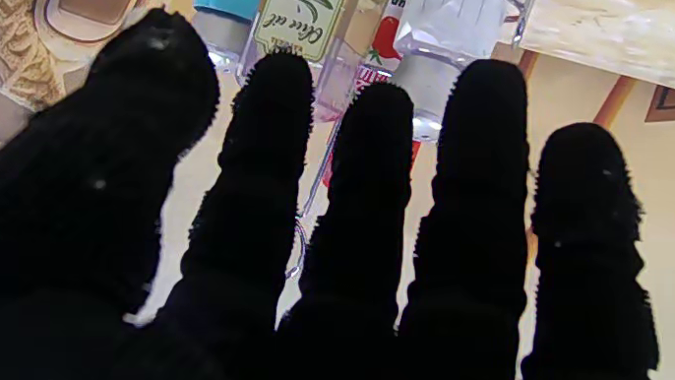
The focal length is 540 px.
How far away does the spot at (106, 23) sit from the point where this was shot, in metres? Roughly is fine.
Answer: Approx. 0.49 metres.
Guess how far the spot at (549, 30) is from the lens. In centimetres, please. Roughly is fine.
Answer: Approx. 34 centimetres.
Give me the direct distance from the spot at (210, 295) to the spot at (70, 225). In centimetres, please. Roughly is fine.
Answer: Approx. 5 centimetres.
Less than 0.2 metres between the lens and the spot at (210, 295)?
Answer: Yes.
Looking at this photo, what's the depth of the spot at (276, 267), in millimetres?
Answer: Approx. 118 millimetres.
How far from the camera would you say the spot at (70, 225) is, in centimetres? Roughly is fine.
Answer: Approx. 6 centimetres.
